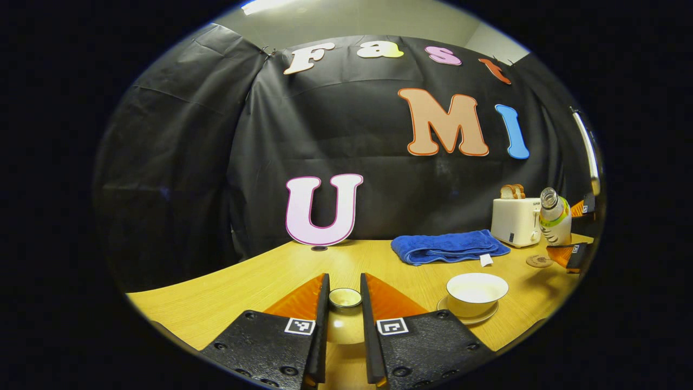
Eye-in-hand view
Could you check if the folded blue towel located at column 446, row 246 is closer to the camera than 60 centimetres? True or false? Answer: True.
